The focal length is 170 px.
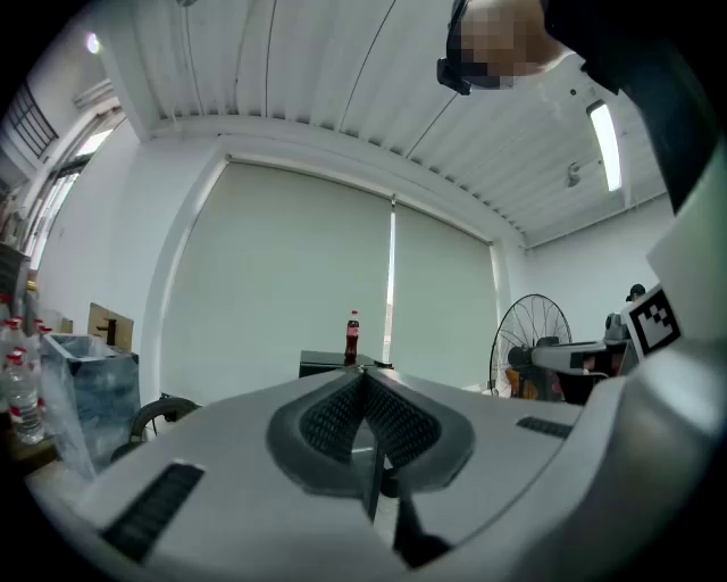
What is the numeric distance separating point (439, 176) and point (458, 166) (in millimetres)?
242

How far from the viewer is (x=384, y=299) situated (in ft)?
4.58

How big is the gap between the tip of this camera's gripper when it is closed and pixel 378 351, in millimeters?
1265

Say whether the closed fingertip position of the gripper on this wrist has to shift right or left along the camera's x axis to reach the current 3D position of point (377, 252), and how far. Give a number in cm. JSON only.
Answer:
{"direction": "right", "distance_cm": 11.5}

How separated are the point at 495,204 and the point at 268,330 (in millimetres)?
2986

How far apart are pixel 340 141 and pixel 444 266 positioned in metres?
1.61

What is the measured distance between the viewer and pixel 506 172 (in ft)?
4.51

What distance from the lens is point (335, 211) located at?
1396 millimetres

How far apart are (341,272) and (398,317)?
1.969 feet

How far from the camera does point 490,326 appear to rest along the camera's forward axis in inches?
72.80

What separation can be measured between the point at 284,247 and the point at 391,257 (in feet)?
2.93

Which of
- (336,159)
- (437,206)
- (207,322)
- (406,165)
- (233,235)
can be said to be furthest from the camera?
(437,206)

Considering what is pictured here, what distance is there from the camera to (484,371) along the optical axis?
168.5 centimetres

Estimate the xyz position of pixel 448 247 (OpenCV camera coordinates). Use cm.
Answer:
(96.7, -46.7, 181.2)

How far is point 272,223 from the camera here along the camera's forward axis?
3.897 feet

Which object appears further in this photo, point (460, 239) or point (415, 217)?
point (460, 239)

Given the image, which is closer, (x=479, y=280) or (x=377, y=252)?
(x=377, y=252)

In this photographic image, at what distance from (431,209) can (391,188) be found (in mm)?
547

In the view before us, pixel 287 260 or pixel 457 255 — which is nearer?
pixel 287 260

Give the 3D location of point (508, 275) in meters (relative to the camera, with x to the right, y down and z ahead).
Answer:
(1.976, -0.169, 1.925)

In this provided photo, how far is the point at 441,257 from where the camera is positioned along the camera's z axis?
68.24 inches

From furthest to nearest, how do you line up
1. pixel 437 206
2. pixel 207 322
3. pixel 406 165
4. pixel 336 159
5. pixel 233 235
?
pixel 437 206 > pixel 406 165 > pixel 336 159 > pixel 233 235 > pixel 207 322

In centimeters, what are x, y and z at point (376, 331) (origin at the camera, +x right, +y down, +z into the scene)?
(10.3, 34.1, 131.6)

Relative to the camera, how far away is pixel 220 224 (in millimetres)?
1040

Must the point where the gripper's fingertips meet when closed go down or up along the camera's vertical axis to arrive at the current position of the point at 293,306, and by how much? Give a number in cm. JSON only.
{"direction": "down", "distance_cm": 7.4}

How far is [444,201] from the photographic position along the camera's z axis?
1.70m

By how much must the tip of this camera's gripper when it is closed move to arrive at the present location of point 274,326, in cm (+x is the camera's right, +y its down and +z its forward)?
(-61.0, 20.9, 95.6)
